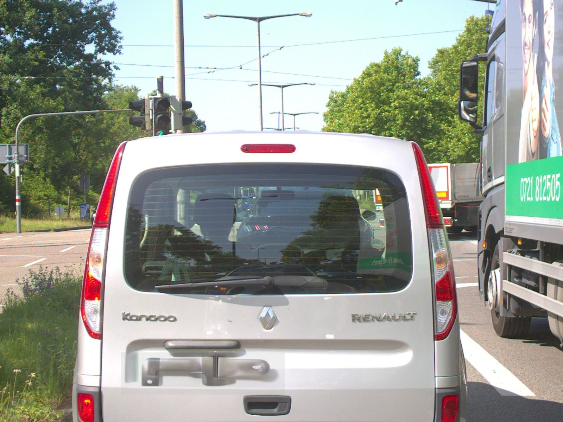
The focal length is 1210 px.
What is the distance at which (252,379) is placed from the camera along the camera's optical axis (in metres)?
5.00

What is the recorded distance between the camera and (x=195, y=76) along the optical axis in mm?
23496

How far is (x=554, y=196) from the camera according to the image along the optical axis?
9.73 meters

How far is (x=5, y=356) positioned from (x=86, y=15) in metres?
67.0

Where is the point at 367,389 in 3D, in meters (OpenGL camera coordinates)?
(0.36, -0.73, -4.99)

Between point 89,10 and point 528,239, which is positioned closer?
point 528,239

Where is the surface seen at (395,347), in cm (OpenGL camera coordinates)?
(47, -56, -502)

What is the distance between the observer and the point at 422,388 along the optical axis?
16.4 ft

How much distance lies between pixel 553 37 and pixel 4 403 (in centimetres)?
526

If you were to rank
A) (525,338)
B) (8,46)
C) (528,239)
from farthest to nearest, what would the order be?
(8,46) → (525,338) → (528,239)

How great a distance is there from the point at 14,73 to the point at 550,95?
60.5 m

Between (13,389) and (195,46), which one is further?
(195,46)

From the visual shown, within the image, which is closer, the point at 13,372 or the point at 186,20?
the point at 13,372

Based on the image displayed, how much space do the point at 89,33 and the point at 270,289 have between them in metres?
70.2

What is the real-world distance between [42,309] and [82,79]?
2438 inches

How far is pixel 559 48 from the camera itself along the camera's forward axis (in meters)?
9.56

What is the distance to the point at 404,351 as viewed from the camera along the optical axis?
5.02 metres

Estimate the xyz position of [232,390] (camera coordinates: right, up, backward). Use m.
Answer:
(-0.21, -0.76, -5.14)

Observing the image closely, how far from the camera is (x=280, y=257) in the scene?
5169mm

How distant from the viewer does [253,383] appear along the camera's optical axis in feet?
15.7

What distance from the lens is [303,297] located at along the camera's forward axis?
4.96 meters

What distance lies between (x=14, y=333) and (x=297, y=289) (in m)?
6.13

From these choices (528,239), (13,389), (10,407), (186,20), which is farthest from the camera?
(186,20)
